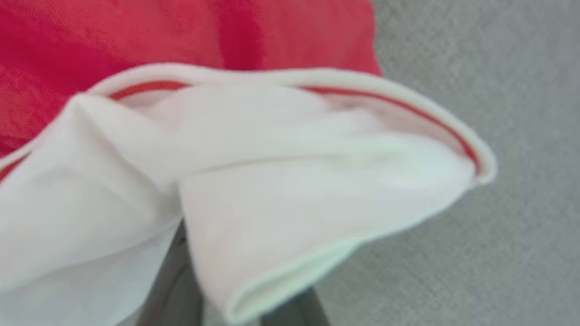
does the spot at pixel [536, 234] sit further than 0.4 m away from the lens
Return a boolean.
Answer:
false
What's the camera's distance to the spot at pixel [36, 78]? Give it in m.
Answer:
0.110
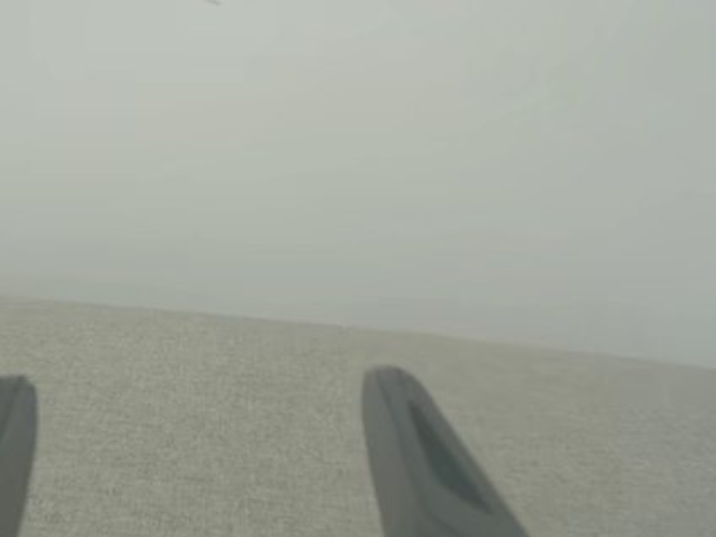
does the spot at pixel [625, 465] sit further than 0.3 m away from the lens
Return a boolean.
Answer:
true
What's the camera's distance to the spot at pixel [639, 421]? Give it in m.
Answer:
0.441
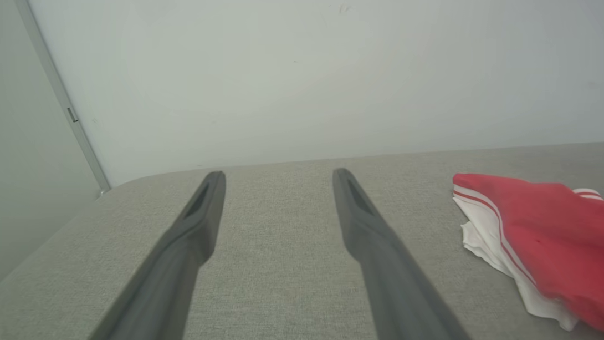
does the spot at pixel [514, 196] sit further than 0.52 m away from the lens
Return a boolean.
Answer:
false
What's the camera's distance to the spot at pixel [301, 155]? Give it in m.
Answer:
0.679
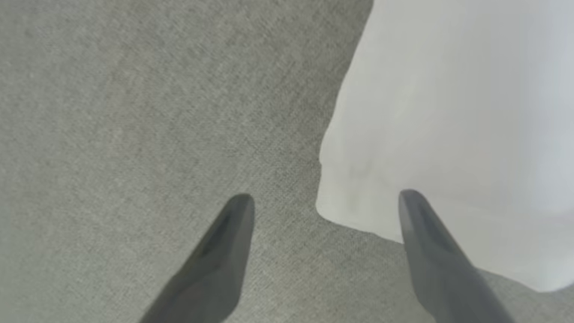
does the spot at pixel [467, 17] sit further than 0.04 m away from the lens
Return a boolean.
Answer:
true
What's the camera's distance to the spot at pixel [226, 285]? Give it in m.
Answer:
0.086
